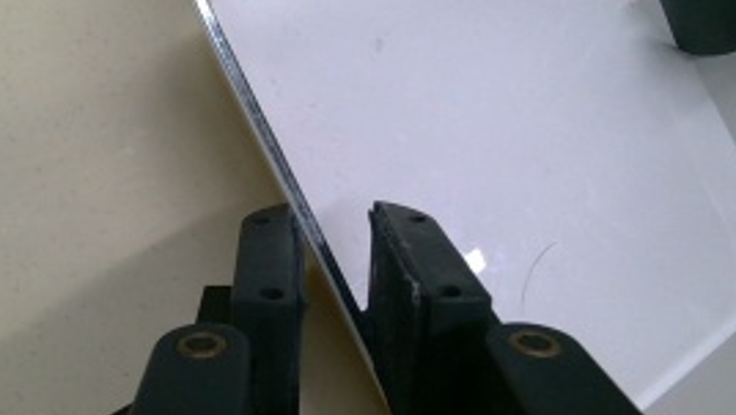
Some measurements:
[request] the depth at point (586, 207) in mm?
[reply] 165
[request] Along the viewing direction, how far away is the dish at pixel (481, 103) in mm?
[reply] 153
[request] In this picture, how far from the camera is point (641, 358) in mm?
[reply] 160
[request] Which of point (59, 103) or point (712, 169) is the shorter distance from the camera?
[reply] point (59, 103)
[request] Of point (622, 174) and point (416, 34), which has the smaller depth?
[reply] point (416, 34)
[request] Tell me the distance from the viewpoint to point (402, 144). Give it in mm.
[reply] 137
